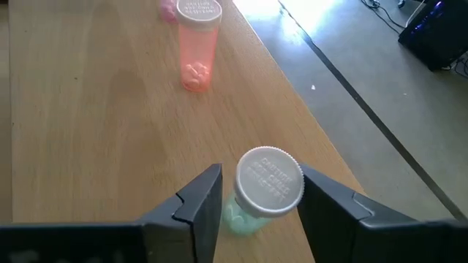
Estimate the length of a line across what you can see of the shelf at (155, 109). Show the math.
Real size ≈ 20.6 cm
Edge pixels: (12, 111), (306, 107)
Size in the image = √((306 - 12)² + (111 - 107)²) = 294 px
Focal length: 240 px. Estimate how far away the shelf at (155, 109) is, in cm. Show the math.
Distance from the camera = focal length · real size / size in the image = 240 · 20.6 / 294 = 16.8 cm
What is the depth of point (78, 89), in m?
0.164
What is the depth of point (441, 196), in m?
1.380
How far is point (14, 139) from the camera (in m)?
0.138
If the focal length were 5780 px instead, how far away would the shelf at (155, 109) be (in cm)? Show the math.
Distance from the camera = focal length · real size / size in the image = 5780 · 20.6 / 294 = 405.0 cm
